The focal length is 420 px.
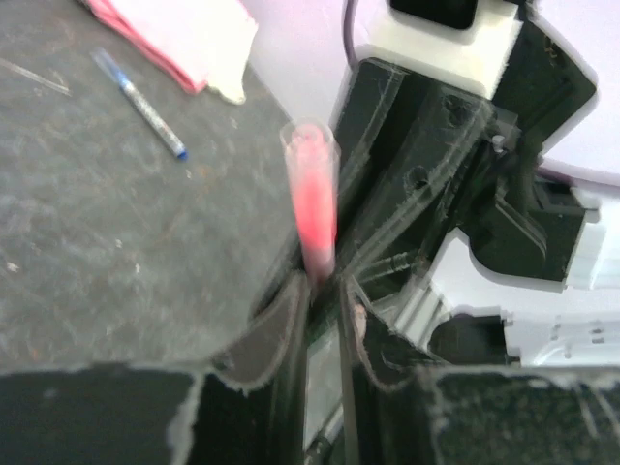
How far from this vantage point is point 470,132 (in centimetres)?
16.0

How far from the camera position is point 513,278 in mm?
260

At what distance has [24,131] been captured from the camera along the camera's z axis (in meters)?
0.326

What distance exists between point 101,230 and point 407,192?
254mm

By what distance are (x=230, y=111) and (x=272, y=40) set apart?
0.218m

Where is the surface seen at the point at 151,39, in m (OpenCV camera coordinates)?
(-0.178, -0.217, 0.478)

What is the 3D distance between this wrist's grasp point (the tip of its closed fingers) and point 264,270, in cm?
28.3

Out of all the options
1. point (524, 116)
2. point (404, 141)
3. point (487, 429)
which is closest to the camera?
point (487, 429)

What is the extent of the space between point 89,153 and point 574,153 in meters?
0.565

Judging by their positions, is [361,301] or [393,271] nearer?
[361,301]

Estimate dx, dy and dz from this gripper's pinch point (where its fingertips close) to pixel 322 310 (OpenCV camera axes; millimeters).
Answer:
(-1, 9, 2)

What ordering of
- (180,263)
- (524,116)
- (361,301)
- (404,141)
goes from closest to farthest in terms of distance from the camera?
(361,301) → (404,141) → (524,116) → (180,263)

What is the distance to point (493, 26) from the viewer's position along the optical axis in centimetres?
16.7

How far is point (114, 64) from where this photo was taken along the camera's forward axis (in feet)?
1.444

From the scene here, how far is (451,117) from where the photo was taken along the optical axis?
6.37 inches

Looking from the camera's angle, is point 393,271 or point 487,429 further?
point 393,271

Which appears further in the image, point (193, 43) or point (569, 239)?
point (193, 43)

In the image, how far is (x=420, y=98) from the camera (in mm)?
176

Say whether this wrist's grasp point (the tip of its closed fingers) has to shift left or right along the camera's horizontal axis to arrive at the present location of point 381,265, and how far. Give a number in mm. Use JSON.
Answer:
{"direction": "right", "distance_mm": 25}

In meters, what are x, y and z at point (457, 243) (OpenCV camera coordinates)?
(0.231, 0.018, 0.642)

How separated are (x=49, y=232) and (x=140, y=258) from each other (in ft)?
0.209

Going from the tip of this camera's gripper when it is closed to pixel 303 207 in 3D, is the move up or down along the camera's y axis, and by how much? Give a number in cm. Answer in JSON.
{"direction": "up", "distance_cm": 2.6}

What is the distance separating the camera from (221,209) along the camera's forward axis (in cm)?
43.2

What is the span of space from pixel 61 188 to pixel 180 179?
0.373ft

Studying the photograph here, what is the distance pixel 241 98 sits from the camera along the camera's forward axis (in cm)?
57.3

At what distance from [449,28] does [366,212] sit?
0.284 ft

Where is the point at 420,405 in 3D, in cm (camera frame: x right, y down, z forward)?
(1.0, 1.5, 3.7)
